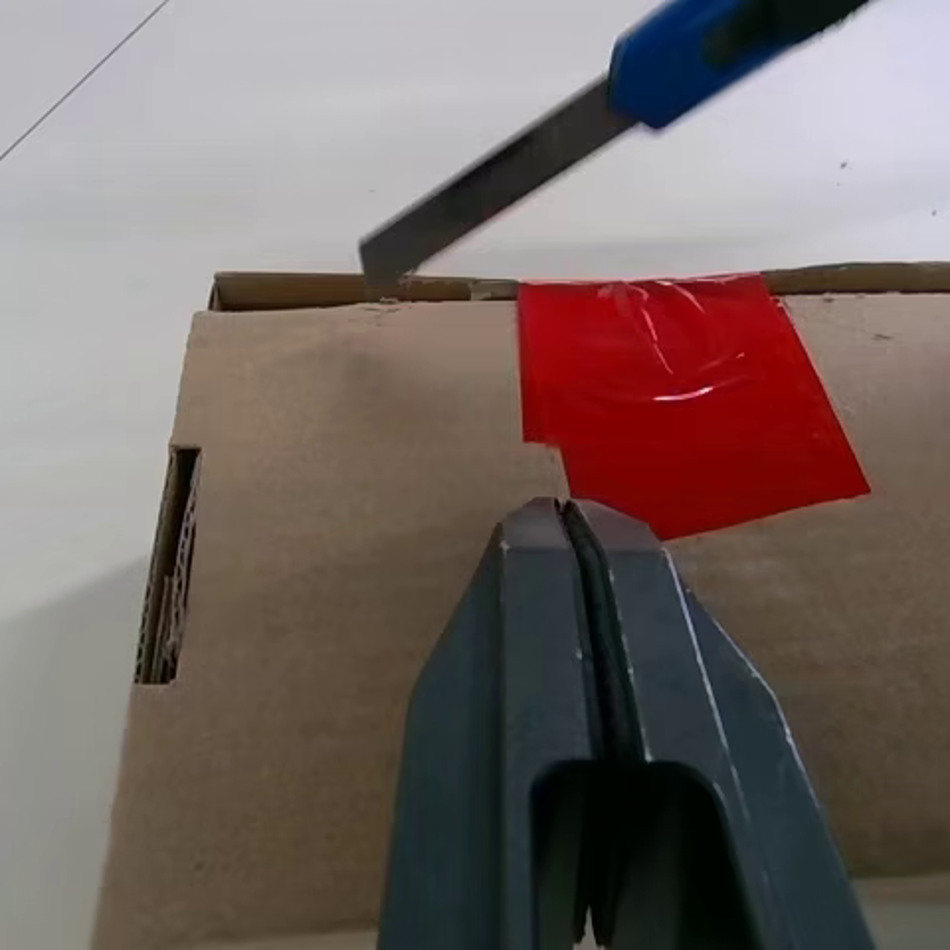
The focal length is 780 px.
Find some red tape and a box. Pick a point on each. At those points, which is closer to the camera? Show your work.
Red tape: at (675, 394), depth ≈ 12.8 cm
Box: at (939, 624), depth ≈ 10.1 cm
Comparison: 10.1 < 12.8
Closer to the camera: box
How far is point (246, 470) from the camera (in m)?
0.112
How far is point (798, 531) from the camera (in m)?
0.110
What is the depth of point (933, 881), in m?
0.083
